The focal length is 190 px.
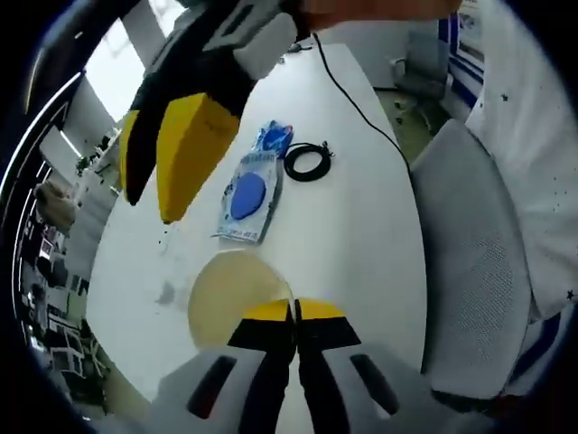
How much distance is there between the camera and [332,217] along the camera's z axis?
1.139 feet

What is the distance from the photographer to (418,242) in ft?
0.926

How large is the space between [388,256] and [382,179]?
0.540 feet

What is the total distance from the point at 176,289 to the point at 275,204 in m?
0.296

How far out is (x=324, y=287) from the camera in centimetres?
28.8

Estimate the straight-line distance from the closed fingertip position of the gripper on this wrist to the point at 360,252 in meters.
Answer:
0.212

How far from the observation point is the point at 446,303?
0.214 m

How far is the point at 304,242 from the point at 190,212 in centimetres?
31.6

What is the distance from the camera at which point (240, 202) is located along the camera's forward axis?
1.294 feet

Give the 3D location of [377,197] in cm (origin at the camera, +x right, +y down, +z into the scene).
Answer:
(16.1, -3.4, 34.6)

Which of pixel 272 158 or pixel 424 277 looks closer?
pixel 424 277

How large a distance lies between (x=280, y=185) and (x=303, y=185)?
0.173ft

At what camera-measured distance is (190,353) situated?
0.866ft

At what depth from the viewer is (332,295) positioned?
0.279 m

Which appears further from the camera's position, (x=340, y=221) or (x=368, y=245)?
(x=340, y=221)

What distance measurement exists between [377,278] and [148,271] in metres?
0.539

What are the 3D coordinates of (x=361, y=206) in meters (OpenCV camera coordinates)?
(0.127, -0.016, 0.344)

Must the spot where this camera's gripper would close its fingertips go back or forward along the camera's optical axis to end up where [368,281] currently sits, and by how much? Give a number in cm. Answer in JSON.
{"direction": "forward", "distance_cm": 15.1}

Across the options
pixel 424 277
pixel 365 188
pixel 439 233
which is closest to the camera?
pixel 424 277

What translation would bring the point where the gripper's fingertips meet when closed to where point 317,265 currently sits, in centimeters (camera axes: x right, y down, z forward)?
(4.1, 3.3, 18.5)

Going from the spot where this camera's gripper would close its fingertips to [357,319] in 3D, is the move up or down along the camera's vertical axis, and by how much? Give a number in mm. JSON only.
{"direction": "down", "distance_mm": 110}

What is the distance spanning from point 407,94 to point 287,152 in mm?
2410

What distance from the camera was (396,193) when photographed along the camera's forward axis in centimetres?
34.0

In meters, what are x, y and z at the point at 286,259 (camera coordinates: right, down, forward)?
(-0.013, 0.077, 0.327)

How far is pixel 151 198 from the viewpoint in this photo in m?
0.536

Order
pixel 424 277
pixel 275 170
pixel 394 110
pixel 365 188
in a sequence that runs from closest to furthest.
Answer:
pixel 424 277 < pixel 365 188 < pixel 275 170 < pixel 394 110
